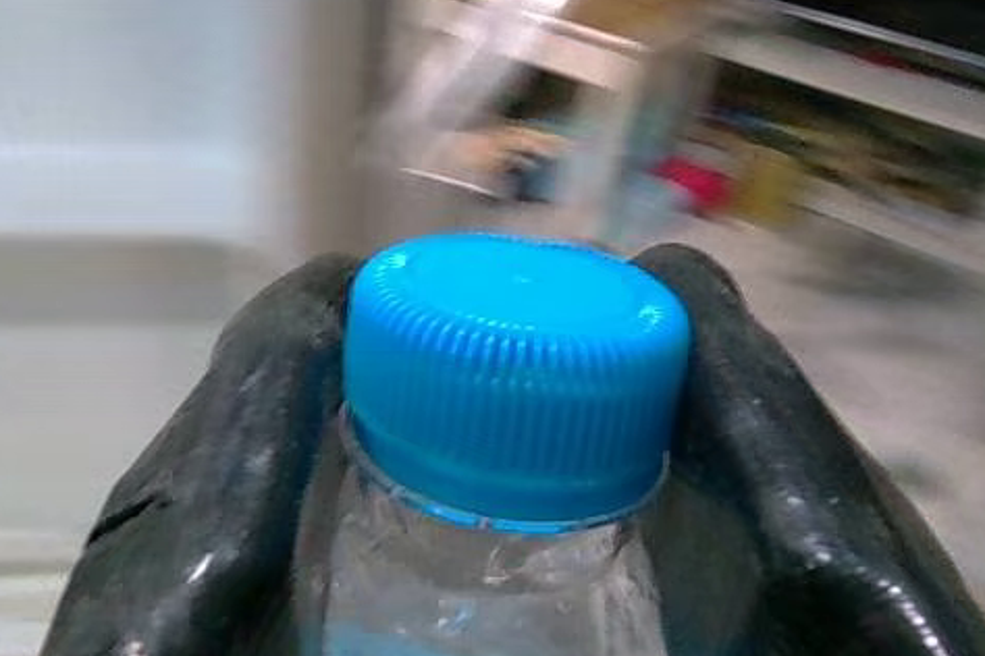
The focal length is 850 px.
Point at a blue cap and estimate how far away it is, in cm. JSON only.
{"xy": [516, 366], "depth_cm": 6.5}
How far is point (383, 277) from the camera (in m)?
0.07
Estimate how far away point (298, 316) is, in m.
0.08
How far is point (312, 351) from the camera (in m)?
0.07
